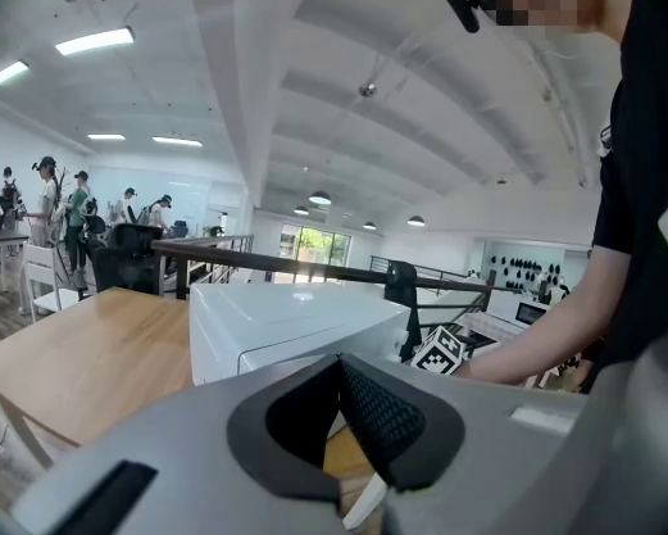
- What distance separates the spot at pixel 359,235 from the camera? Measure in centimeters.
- approx. 600.6 centimeters
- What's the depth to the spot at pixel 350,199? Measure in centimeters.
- approx. 576.3 centimeters
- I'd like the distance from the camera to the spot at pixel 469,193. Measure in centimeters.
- approx. 483.3 centimeters
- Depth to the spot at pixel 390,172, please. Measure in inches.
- approx. 190.3 inches
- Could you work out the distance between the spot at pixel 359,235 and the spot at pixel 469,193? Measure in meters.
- approx. 3.650 meters
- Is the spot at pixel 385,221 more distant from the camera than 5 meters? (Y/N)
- Y
